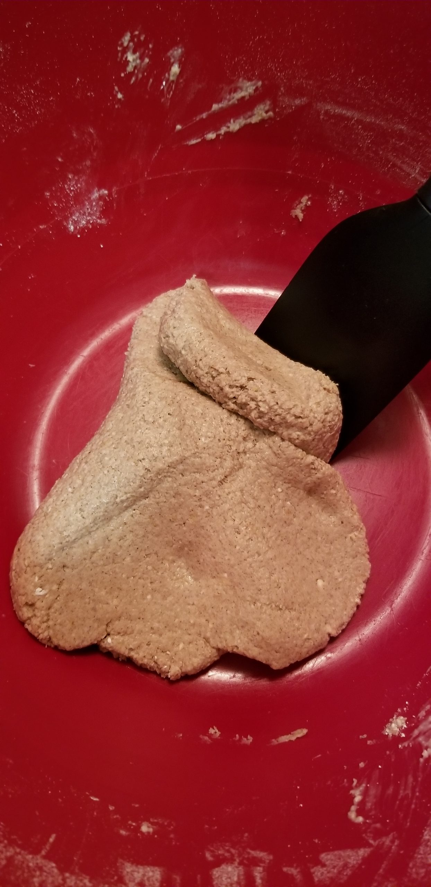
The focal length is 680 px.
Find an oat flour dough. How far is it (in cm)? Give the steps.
Position in the image: (189, 532)
Edges: (45, 500), (367, 575)
Size in the image = sqrt((367 - 45)**2 + (575 - 500)**2) = 331 px
Physical size ~ 14.0 cm
Distance from the camera = focal length * physical size / size in the image = 680 * 14.0 / 331 = 28.8 cm
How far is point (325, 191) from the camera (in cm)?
37.5
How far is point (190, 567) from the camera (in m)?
0.297
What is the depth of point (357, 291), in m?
0.295
